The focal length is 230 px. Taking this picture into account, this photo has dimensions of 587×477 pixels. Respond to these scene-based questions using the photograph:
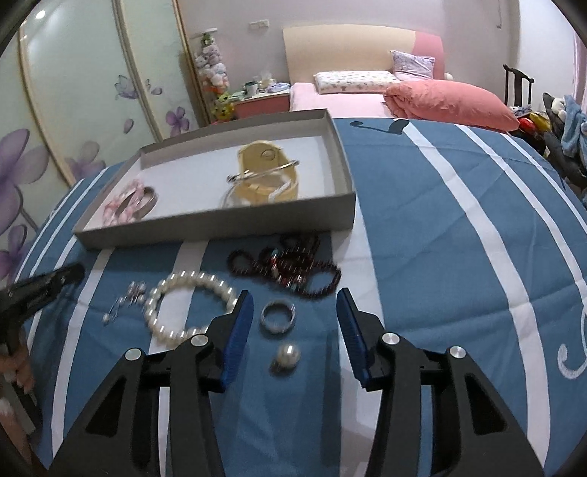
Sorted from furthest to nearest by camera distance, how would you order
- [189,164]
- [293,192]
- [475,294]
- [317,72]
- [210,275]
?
[317,72] → [189,164] → [293,192] → [210,275] → [475,294]

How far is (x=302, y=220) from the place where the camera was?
0.171 meters

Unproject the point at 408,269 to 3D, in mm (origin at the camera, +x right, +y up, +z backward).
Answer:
(80, -22, -148)

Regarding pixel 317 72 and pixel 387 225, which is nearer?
pixel 387 225

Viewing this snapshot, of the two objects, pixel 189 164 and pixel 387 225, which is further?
pixel 189 164

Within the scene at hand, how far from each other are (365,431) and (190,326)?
12.8 centimetres

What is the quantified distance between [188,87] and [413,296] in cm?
228.1

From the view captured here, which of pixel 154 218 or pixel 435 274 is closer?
pixel 435 274

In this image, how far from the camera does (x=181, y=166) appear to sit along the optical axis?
1.001 ft

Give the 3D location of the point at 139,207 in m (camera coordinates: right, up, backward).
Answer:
(-0.192, 0.039, -0.242)

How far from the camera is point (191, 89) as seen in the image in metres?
1.674

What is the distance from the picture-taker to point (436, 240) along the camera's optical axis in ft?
0.524

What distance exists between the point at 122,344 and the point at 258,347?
115mm

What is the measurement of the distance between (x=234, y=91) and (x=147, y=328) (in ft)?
7.477

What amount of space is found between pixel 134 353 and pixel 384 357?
3.40 inches

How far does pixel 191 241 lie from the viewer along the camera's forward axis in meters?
0.194

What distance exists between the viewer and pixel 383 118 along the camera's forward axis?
333 mm

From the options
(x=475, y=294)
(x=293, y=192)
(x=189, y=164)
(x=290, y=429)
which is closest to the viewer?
(x=290, y=429)

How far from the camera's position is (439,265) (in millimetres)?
145

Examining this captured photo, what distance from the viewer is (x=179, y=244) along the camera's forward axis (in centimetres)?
19.5

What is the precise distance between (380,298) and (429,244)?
0.208 ft

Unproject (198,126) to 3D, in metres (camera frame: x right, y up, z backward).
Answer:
(-0.891, 1.048, -1.873)

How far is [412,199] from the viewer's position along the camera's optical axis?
0.194 metres
